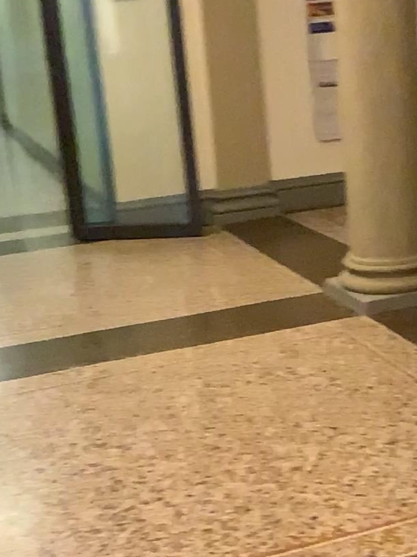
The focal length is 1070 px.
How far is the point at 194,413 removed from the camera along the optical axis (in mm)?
4030

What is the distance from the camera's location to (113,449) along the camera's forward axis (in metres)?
3.80

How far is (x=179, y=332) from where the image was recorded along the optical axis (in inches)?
196

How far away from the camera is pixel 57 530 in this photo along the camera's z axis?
3248mm

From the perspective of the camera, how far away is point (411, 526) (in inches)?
119

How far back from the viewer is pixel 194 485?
3.44m

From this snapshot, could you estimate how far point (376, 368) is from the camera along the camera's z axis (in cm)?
429
